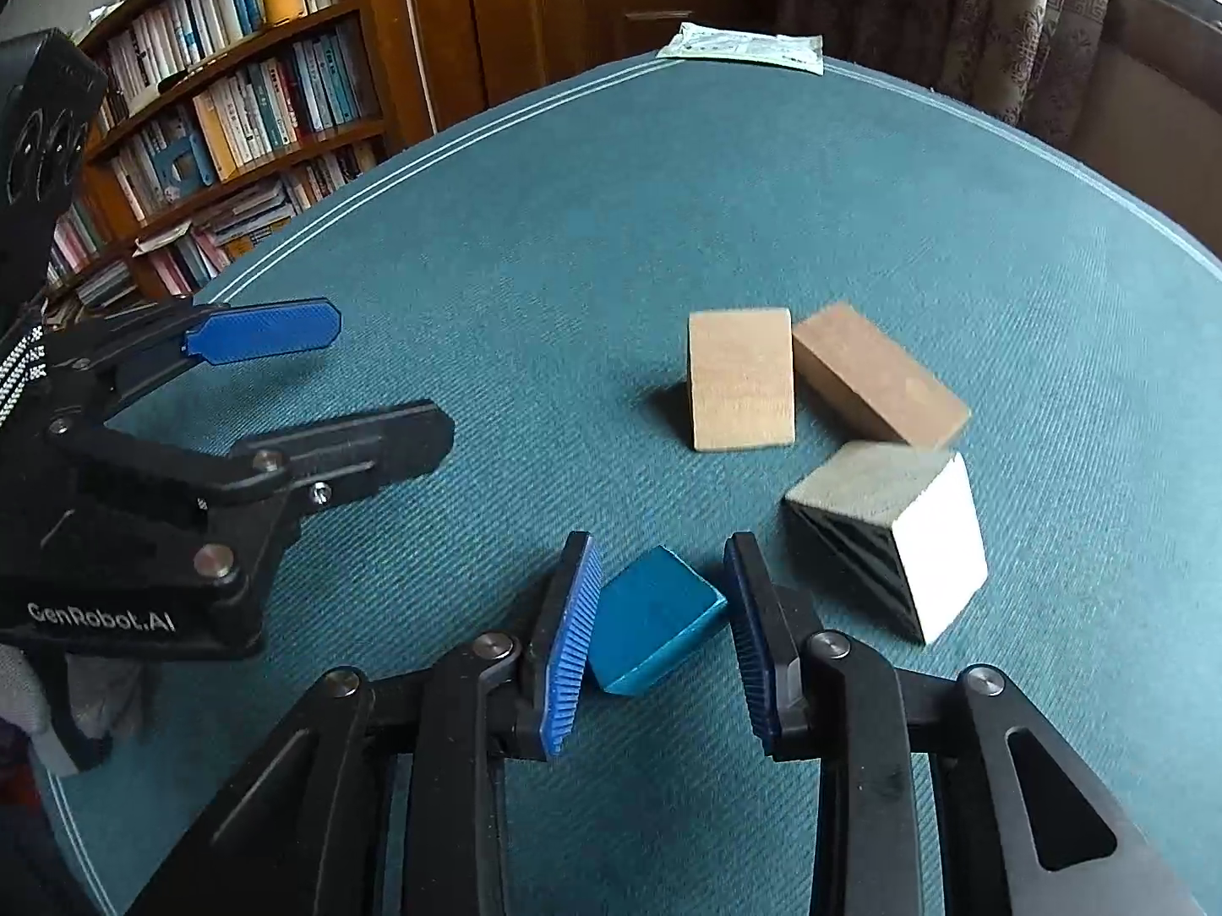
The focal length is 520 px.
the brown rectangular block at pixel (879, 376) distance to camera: 14.6 centimetres.
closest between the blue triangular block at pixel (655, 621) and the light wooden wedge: The blue triangular block.
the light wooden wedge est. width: 3.1 centimetres.
